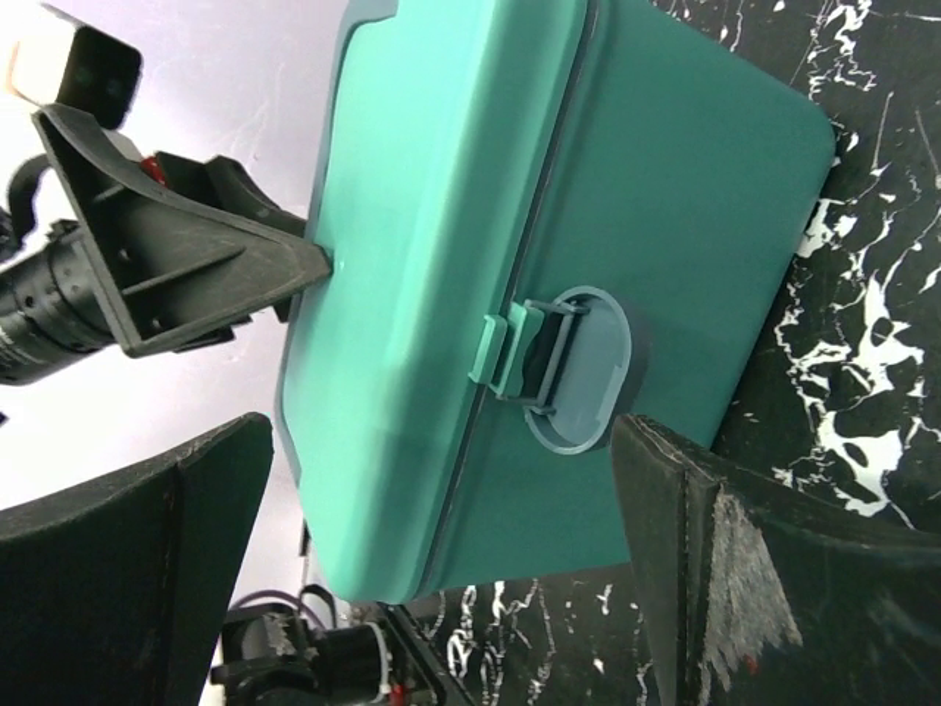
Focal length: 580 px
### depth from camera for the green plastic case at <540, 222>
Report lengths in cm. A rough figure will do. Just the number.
16

